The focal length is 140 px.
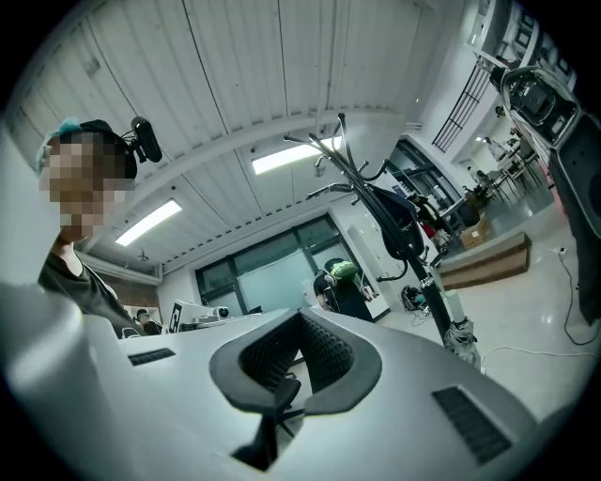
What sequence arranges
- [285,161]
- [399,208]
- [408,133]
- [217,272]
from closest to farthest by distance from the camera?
[399,208] → [285,161] → [217,272] → [408,133]

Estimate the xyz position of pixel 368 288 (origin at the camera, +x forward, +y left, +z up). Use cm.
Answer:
(287.5, -159.0, -102.7)

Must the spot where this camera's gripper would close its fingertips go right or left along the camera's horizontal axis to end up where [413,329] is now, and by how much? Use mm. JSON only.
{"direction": "right", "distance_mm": 1747}

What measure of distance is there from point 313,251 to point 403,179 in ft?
13.10

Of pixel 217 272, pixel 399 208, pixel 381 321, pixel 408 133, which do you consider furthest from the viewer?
pixel 408 133

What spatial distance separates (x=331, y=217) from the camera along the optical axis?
11.689 feet

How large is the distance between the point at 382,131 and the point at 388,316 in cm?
370.9

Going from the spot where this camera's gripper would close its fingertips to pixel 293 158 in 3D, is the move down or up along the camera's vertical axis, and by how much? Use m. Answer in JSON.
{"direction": "up", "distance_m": 1.154}

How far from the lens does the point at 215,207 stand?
2250 mm

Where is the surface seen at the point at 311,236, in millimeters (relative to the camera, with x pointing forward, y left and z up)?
(3575, -368, 158)

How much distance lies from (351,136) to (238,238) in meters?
3.12

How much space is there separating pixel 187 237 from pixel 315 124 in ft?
9.86

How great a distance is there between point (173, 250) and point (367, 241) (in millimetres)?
4084

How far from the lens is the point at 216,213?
2.38 meters

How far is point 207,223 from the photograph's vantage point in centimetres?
245.3

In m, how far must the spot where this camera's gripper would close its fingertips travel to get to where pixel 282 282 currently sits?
3.19

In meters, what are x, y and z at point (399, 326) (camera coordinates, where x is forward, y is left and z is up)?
(1.908, -1.753, -1.432)

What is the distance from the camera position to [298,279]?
10.387 feet

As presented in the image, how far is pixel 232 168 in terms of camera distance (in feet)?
5.95

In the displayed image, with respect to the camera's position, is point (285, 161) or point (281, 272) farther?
point (281, 272)

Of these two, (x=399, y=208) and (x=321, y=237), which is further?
(x=321, y=237)

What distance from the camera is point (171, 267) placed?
2753mm

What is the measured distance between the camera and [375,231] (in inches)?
107.68

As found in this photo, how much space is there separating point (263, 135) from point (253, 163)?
0.42 metres

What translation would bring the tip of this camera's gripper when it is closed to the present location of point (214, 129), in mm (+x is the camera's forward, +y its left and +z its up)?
(1130, 931, 1350)

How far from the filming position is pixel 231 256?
3.42 meters

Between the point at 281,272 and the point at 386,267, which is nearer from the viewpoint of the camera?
the point at 386,267
